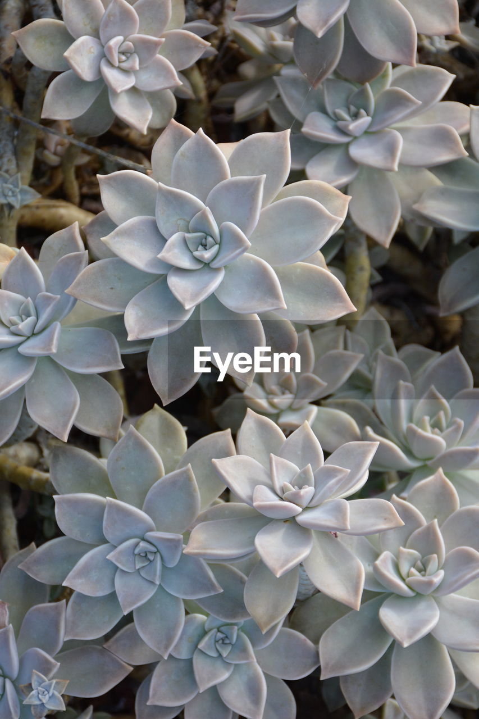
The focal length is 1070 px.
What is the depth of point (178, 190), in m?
0.357
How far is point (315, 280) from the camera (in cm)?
36.2
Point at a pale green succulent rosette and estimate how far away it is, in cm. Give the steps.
Position in the image: (213, 252)
Opposite edges: (83, 300), (346, 200)
Apparent size = √((346 - 83)² + (300 - 200)²) = 281 px
Actual size ≈ 9.5 cm
Distance = focal length × actual size / apparent size = 1070 × 9.5 / 281 = 36.2 cm
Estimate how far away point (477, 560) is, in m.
0.353
